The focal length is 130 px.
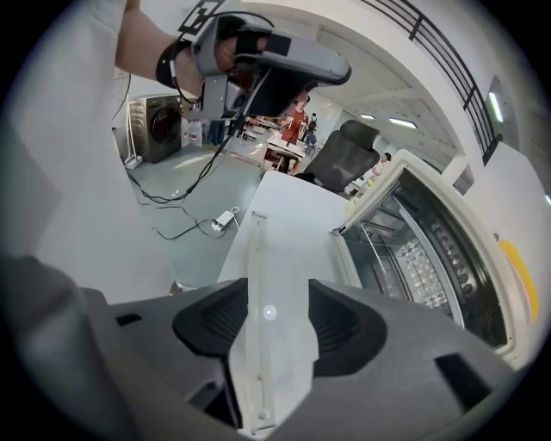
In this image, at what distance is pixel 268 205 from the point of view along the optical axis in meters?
0.35

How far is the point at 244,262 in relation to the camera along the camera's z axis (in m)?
0.23

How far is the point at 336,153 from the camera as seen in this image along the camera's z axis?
3.128 ft

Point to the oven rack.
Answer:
(421, 259)

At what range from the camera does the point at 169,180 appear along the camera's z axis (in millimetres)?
1214

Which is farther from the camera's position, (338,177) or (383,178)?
(338,177)

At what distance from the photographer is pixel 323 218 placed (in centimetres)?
39.5

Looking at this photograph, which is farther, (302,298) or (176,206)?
(176,206)

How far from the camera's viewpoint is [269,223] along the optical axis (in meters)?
0.30

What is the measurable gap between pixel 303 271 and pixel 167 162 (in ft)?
6.96

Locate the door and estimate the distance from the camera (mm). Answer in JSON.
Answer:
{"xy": [294, 240], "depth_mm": 291}

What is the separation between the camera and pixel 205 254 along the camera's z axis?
891mm

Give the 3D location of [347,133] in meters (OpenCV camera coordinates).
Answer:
(0.571, -0.671, 0.870)

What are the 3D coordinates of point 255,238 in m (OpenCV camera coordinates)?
(-0.036, 0.036, 0.213)

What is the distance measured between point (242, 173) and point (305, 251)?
5.875 feet

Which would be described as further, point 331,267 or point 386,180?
point 331,267

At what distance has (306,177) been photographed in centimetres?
111.8

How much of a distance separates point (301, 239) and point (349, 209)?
0.30 metres

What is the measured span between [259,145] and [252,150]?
0.67 m
